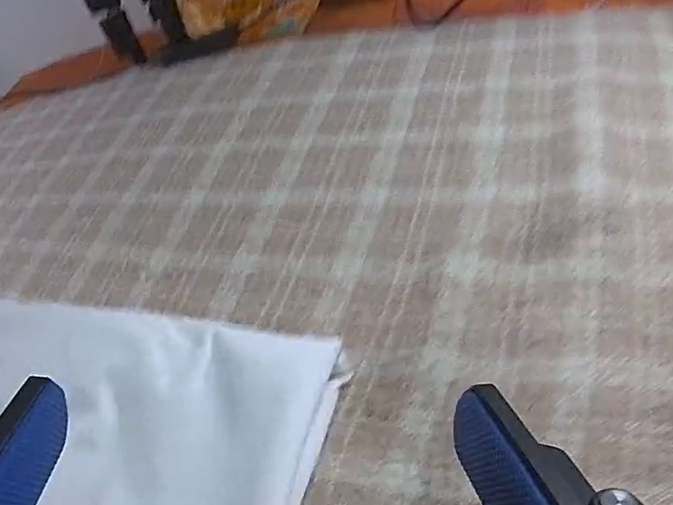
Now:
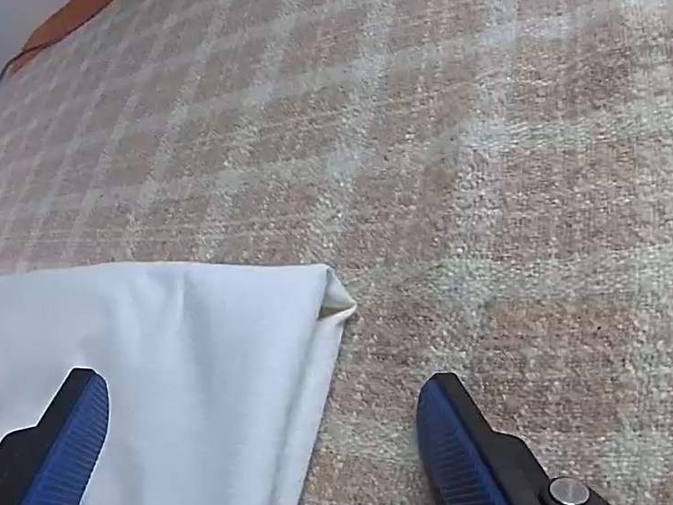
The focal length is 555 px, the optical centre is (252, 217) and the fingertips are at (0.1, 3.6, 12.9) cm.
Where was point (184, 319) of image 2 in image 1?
[211, 366]
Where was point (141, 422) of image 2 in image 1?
[166, 442]
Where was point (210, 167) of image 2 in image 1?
[225, 249]
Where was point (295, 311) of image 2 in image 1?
[313, 372]
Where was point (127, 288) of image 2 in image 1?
[156, 334]
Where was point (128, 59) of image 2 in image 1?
[142, 134]
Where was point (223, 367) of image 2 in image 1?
[250, 407]
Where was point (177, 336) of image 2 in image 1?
[205, 378]
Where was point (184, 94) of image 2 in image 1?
[201, 181]
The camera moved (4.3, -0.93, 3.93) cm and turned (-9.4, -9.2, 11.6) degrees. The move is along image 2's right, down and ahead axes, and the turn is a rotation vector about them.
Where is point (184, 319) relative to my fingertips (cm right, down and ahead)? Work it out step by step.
Same point in image 1: (211, 366)
Lens distortion: small
With the camera's turn undone = (211, 366) rotated by (9.4, 9.2, -11.6) degrees = (321, 269)
Shift in x = 321 − 184 = 137 px
Pixels from centre = 321 − 252 = 69 px
Depth = (focal length × move right − pixels from centre × move ahead) / shift = (555 × 4.3 − 69 × 3.93) / 137 = (2386.5 − 271.17) / 137 = 2115.33 / 137 = 15.4 cm
Right of the camera = (x − centre x) × depth / focal length = (184 − 252) × 15.4 / 555 = -1.9 cm
Down from the camera = (y − centre y) × depth / focal length = (319 − 217) × 15.4 / 555 = 2.8 cm
Offset = (right, down, depth) − fingertips = (-1.9, 2.8, 15.4) − (0.1, 3.6, 12.9) = (-2.0, -0.8, 2.5) cm
Between the fingers? no
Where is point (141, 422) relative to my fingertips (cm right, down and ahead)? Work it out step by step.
Same point in image 1: (166, 442)
Lens distortion: large, but it mostly cancels out here
With the camera's turn undone = (166, 442) rotated by (9.4, 9.2, -11.6) degrees = (293, 344)
Shift in x = 293 − 141 = 152 px
Pixels from centre = 293 − 252 = 41 px
Depth = (focal length × move right − pixels from centre × move ahead) / shift = (555 × 4.3 − 41 × 3.93) / 152 = (2386.5 − 161.13) / 152 = 2225.37 / 152 = 14.6 cm
Right of the camera ≈ -3.1 cm
Down from the camera ≈ 5.8 cm
Offset = (right, down, depth) − fingertips = (-3.1, 5.8, 14.6) − (0.1, 3.6, 12.9) = (-3.2, 2.2, 1.7) cm
Between the fingers? no
